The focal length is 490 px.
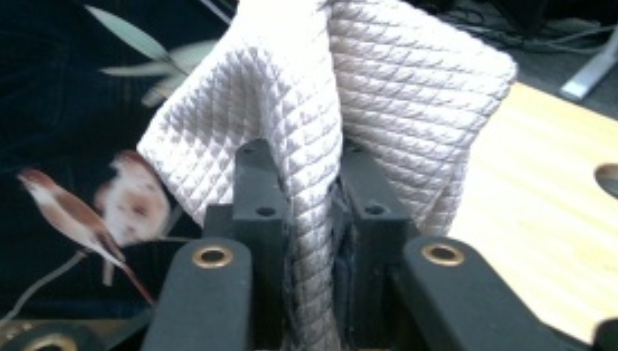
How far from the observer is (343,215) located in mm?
84

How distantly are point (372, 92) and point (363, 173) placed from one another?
1.9cm

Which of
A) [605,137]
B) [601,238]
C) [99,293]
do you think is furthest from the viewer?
[605,137]

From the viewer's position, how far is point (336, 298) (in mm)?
88

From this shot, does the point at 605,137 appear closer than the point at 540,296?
No

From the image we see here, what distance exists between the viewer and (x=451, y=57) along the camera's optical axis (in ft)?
0.31

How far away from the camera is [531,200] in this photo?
39.0 centimetres

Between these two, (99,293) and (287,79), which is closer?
(287,79)

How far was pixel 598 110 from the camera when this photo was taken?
5.285 ft

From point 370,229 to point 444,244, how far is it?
0.01 m

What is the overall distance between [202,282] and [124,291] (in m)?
0.11

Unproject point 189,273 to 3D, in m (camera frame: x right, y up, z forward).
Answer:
(-0.016, -0.013, 0.064)

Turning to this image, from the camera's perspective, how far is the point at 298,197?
3.49 inches

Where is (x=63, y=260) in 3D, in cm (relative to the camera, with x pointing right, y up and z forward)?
(-8.3, -2.9, 15.8)

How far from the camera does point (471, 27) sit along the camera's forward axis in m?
1.95

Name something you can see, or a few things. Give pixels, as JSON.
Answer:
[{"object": "bird-and-leaf painting", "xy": [110, 200]}]

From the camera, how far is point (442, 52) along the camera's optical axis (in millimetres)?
95

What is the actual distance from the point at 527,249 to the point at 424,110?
0.960 ft
